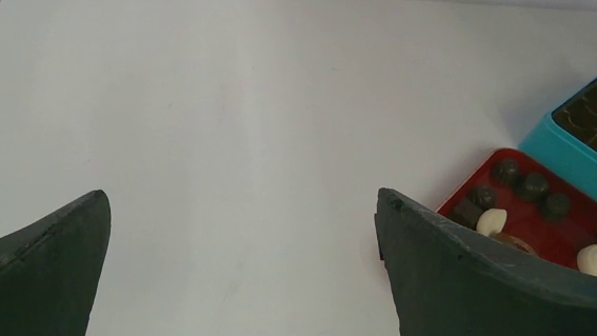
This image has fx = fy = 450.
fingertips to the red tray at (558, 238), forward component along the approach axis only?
13.2cm from the fingertips.
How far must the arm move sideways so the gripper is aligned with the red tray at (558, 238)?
It comes to 31.7cm right.
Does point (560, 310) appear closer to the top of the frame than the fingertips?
No.
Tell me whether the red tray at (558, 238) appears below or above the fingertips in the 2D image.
In the 2D image, the red tray at (558, 238) is below the fingertips.
